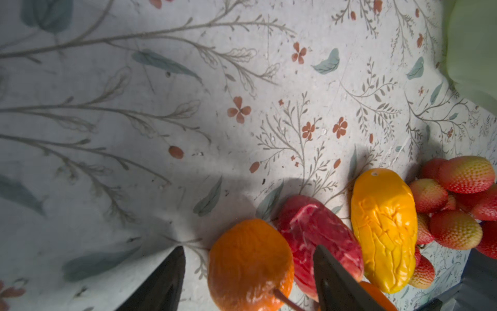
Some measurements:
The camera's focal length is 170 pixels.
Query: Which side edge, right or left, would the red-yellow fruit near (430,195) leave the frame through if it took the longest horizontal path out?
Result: left
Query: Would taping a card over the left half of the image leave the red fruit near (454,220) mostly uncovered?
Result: yes
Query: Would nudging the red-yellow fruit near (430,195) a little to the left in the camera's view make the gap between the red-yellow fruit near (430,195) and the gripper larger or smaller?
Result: smaller
